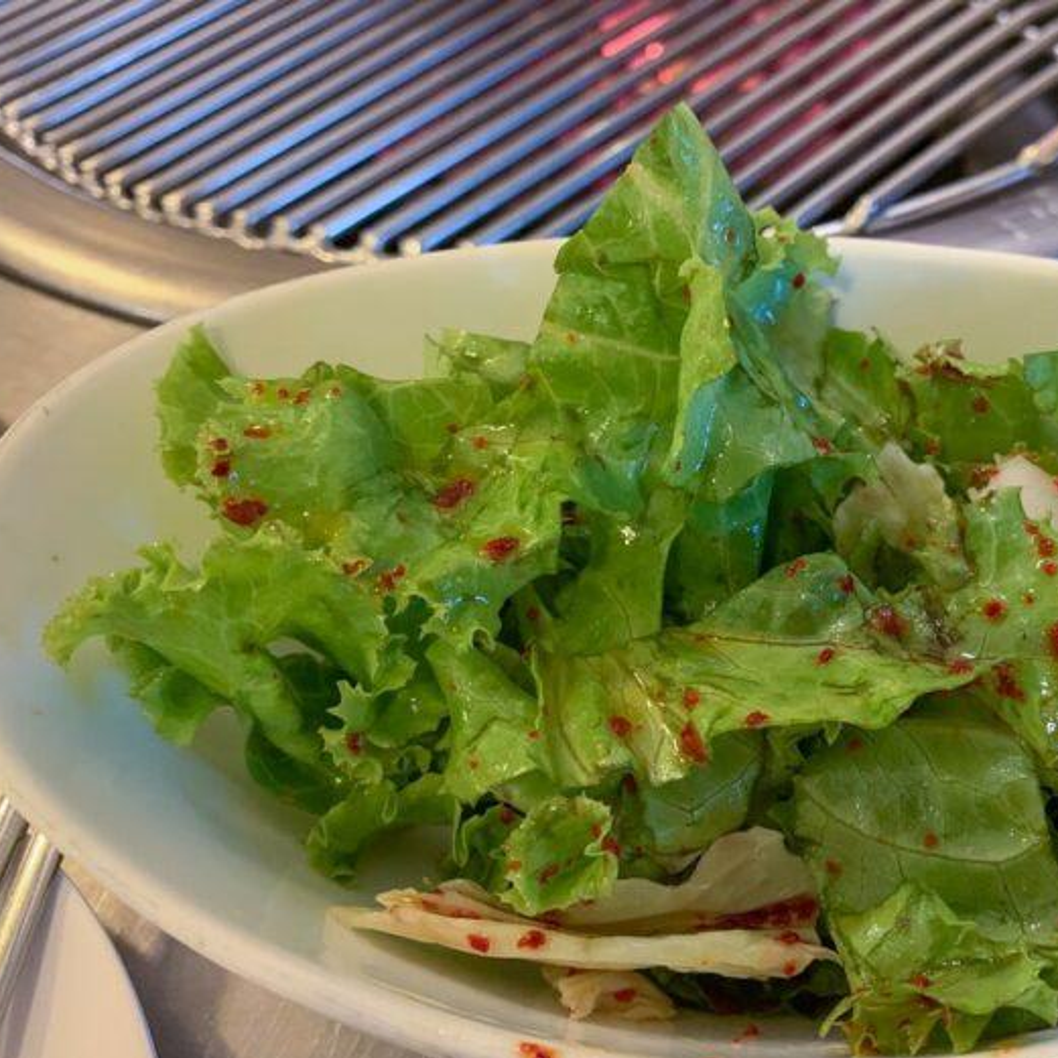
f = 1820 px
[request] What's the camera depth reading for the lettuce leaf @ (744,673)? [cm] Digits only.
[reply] 23.1
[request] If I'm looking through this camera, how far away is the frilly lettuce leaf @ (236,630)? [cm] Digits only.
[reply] 23.1
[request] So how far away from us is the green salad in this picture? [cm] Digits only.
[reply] 23.6
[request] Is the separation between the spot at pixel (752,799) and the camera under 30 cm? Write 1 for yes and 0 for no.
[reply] 1
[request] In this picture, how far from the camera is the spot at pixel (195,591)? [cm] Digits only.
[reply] 22.6
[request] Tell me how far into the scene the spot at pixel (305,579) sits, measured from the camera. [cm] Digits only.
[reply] 22.8
